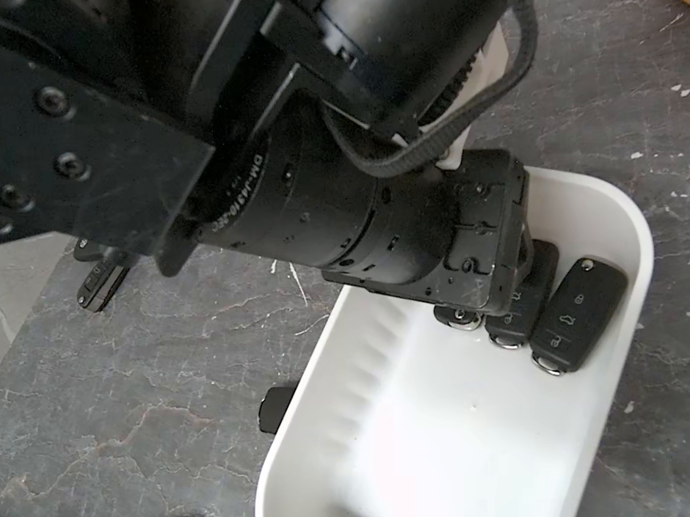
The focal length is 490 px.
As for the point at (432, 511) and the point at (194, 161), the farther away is the point at (432, 511).
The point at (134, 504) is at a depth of 16.3 inches.
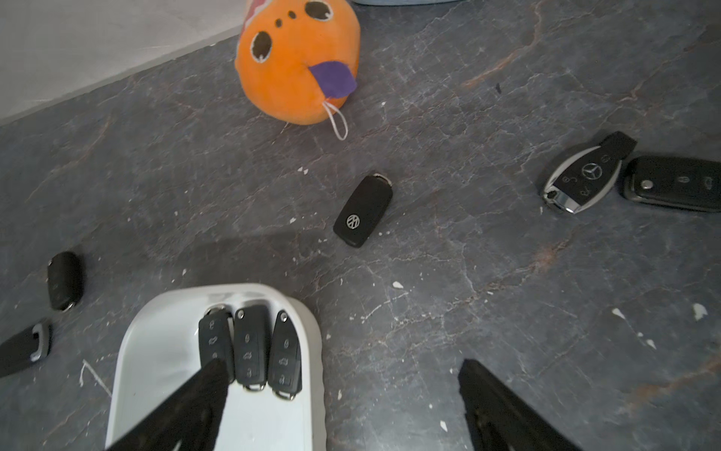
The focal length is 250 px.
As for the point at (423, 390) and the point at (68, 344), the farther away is the point at (68, 344).
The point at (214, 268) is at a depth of 10.8 inches.
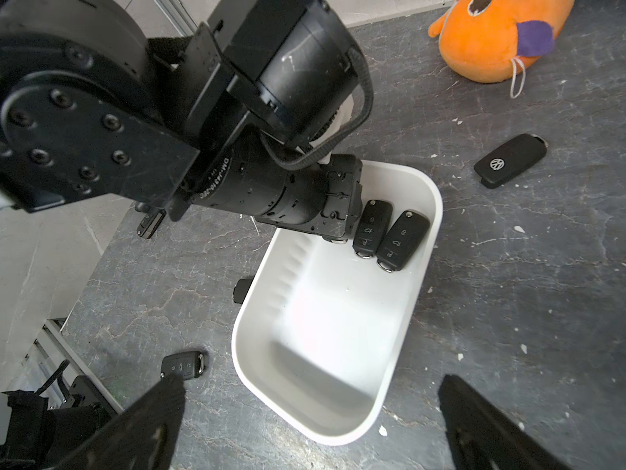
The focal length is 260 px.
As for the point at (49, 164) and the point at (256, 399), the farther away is the point at (256, 399).
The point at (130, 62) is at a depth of 3.9 inches.
